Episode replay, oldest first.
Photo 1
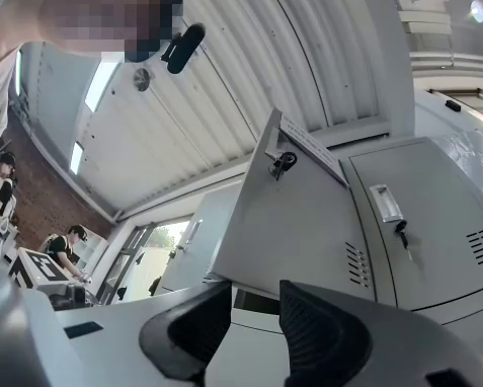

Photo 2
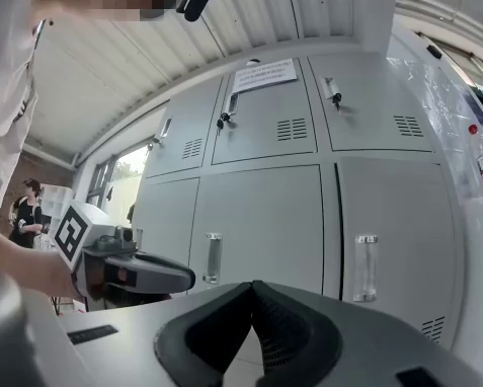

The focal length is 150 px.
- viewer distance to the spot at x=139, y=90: 5.2 ft.
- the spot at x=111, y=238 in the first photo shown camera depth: 9.8 ft.
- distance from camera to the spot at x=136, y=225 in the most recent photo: 1.5 ft.
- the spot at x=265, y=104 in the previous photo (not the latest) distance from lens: 4.3 ft.
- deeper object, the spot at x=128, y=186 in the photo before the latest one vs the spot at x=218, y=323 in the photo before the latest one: The spot at x=128, y=186 in the photo before the latest one.
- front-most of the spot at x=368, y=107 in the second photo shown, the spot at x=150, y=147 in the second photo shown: The spot at x=368, y=107 in the second photo shown.
